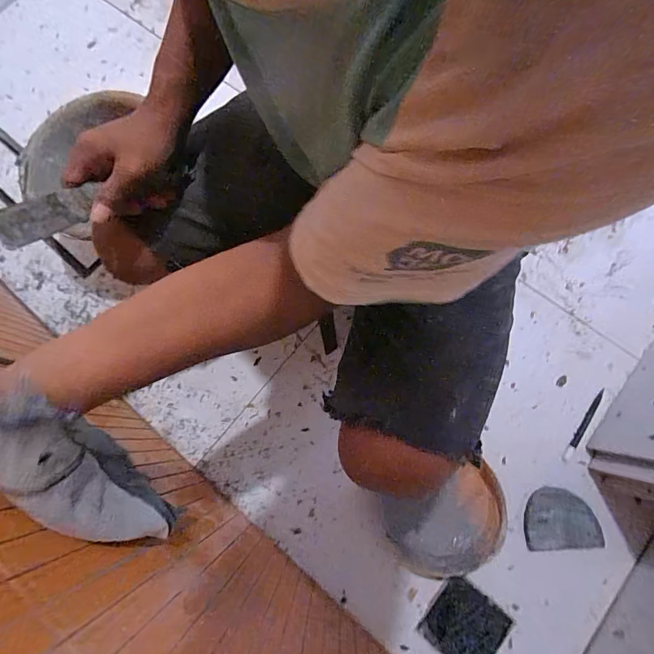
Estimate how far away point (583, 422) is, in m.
0.641
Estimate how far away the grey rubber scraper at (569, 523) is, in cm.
60.0
